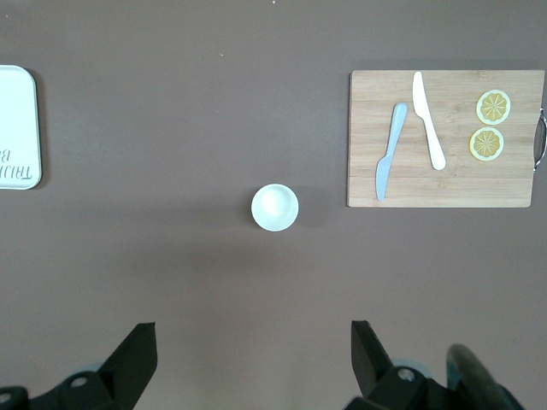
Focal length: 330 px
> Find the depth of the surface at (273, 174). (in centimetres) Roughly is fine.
Somewhere near 61 cm.
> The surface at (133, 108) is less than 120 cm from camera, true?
yes
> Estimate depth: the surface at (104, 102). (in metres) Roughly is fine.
I'd estimate 0.60 m.
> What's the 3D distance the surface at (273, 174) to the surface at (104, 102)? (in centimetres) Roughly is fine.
I'd say 33 cm.
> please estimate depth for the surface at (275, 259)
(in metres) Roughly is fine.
Maybe 0.63 m.
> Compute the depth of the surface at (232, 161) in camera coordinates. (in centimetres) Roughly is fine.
Estimated at 61 cm.
